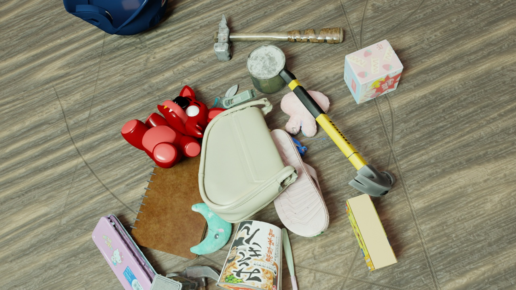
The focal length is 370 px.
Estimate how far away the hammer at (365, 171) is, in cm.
72.6
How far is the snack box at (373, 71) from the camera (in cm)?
79.6
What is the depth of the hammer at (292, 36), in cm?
91.0
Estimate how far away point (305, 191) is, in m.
0.720
